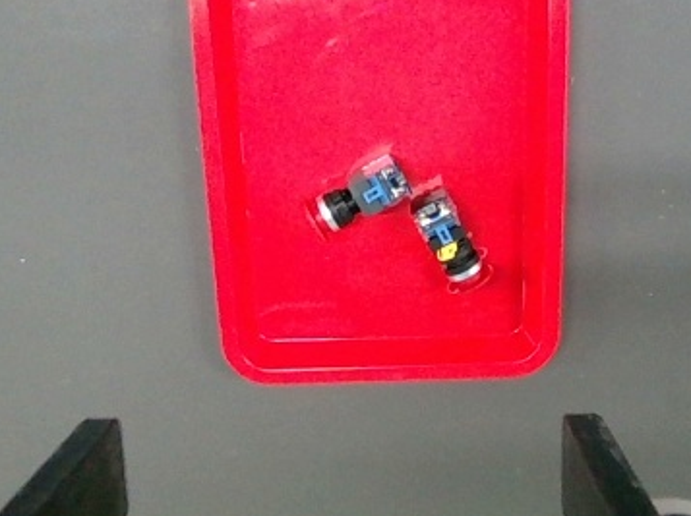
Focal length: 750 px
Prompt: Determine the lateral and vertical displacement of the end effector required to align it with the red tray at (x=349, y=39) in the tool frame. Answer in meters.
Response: 0.022 metres left, then 0.133 metres up

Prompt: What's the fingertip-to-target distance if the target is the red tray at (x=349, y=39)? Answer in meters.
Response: 0.424 metres

